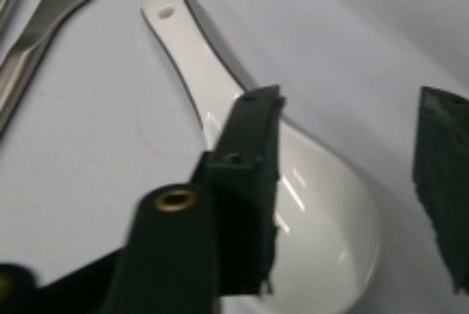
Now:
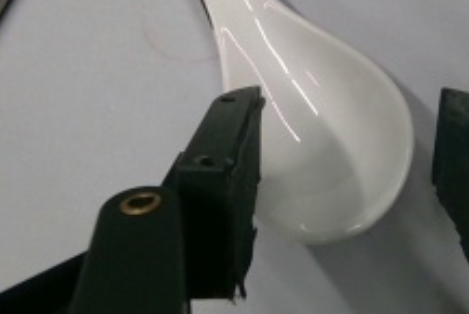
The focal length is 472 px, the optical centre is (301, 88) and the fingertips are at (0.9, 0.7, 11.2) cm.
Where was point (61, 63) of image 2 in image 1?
[65, 162]
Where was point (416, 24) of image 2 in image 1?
[377, 119]
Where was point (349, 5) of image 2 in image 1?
[319, 103]
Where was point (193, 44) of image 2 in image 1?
[183, 140]
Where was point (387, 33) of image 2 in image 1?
[353, 128]
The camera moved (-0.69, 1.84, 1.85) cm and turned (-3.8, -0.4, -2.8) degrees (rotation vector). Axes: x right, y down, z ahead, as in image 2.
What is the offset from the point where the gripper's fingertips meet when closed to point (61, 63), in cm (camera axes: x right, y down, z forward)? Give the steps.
Same point in image 1: (65, 162)
Lens distortion: small
Without the rotation = (65, 162) rotated by (3.8, 0.4, 2.8) degrees = (68, 119)
Parallax in y = 119 - 63 = 56 px
Pixels from centre = 119 - 88 = 31 px
Depth = (focal length · move down - pixels from centre · move ahead) / parallax = (472 · 1.84 - 31 · 1.85) / 56 = (868.48 - 57.35) / 56 = 811.13 / 56 = 14.5 cm
Right of the camera = (x - centre x) · depth / focal length = (61 - 301) · 14.5 / 472 = -7.4 cm
Down from the camera = (y - centre y) · depth / focal length = (63 - 88) · 14.5 / 472 = -0.8 cm
From the fingertips = (right, down, depth) - fingertips = (-7.4, -0.8, 14.5) - (0.9, 0.7, 11.2) = (-8.3, -1.5, 3.3) cm
Between the fingers? no
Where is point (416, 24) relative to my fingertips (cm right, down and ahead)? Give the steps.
Same point in image 1: (377, 119)
Lens distortion: small
Without the rotation = (377, 119) rotated by (3.8, 0.4, 2.8) degrees = (379, 91)
Parallax in y = 91 - 24 = 67 px
Pixels from centre = 91 - 88 = 3 px
Depth = (focal length · move down - pixels from centre · move ahead) / parallax = (472 · 1.84 - 3 · 1.85) / 67 = (868.48 - 5.55) / 67 = 862.93 / 67 = 12.9 cm
Right of the camera = (x - centre x) · depth / focal length = (416 - 301) · 12.9 / 472 = 3.1 cm
Down from the camera = (y - centre y) · depth / focal length = (24 - 88) · 12.9 / 472 = -1.7 cm
From the fingertips = (right, down, depth) - fingertips = (3.1, -1.7, 12.9) - (0.9, 0.7, 11.2) = (2.2, -2.4, 1.7) cm
Between the fingers? no
